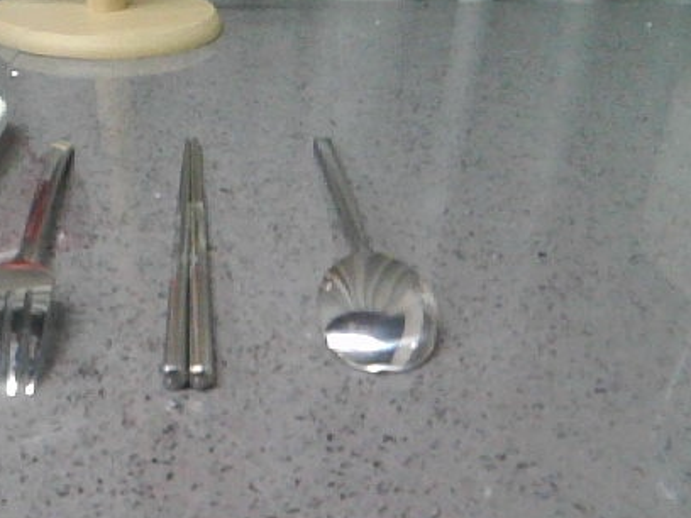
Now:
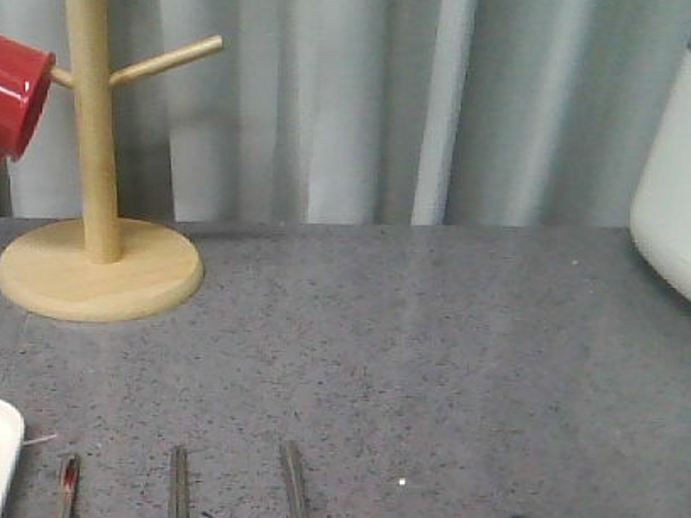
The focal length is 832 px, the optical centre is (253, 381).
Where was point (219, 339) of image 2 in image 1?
[240, 71]
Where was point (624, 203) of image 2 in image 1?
out of view
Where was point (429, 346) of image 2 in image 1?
[487, 77]
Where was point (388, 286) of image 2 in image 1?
[436, 40]
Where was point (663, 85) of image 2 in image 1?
out of view
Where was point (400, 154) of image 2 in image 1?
out of view
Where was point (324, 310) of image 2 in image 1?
[362, 54]
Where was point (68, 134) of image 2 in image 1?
out of view
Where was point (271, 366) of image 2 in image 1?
[302, 89]
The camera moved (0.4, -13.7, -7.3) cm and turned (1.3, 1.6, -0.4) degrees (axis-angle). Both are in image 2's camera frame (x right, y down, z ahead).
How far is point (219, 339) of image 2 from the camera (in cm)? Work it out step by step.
In image 1: (240, 71)
Lens distortion: small
Corrected for the turn = (240, 71) rotated by (-1.3, -1.6, 0.4) degrees = (219, 92)
Disparity in y = 92 - 339 = -247 px
Pixels from centre = 92 - 381 = -289 px
Depth = (focal length * move down - pixels from centre * move ahead) / disparity = (832 * (-13.7) - (-289) * (-7.3)) / (-247) = (-11398.4 - 2109.7) / (-247) = -13508.1 / (-247) = 54.7 cm
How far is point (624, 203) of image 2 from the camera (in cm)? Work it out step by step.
In image 1: out of view, so can't triangulate
Estimated depth ~ 72.2 cm
